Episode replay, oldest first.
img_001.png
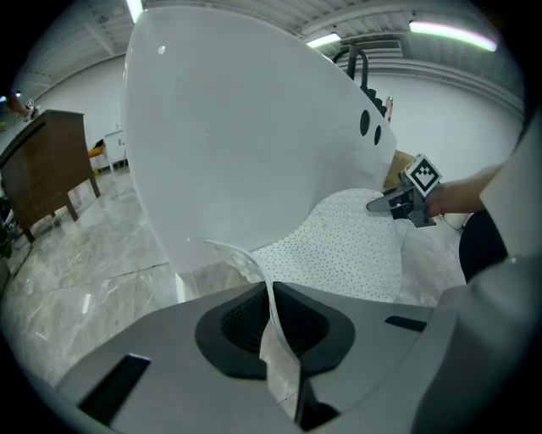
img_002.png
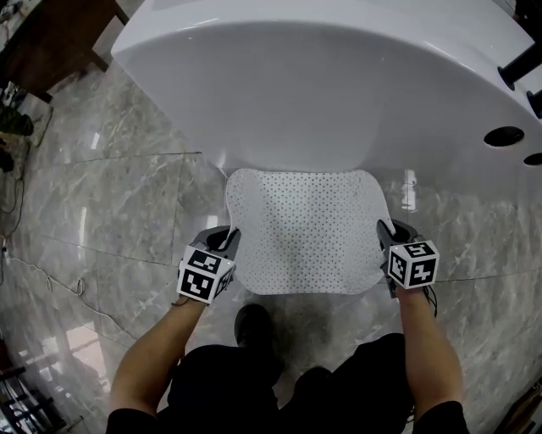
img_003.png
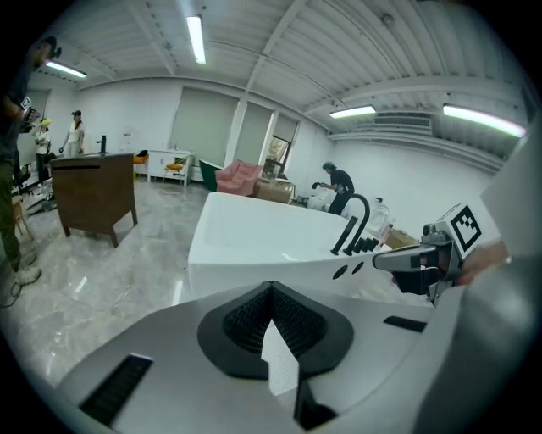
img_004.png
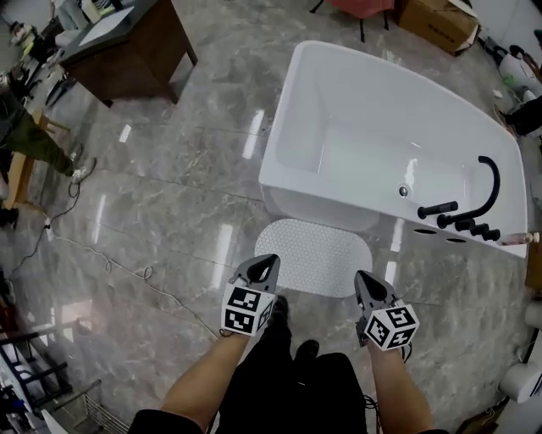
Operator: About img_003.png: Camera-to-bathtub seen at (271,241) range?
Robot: Roughly 44.5 inches from the viewpoint.
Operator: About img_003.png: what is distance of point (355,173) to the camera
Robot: About 127.8 inches from the camera.
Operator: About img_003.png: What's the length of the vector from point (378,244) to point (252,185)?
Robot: approx 80.0 inches
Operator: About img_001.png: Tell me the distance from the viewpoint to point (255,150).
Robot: Close to 9.4 inches.
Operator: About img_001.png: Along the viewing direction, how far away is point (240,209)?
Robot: About 11.6 inches.
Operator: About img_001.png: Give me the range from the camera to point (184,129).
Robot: It's roughly 6.0 inches from the lens.
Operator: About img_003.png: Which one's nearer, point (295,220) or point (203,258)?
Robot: Point (203,258) sits closer.
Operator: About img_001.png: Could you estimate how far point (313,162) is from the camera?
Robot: Around 13.4 inches.
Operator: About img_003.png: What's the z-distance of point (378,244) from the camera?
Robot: About 29.4 inches.
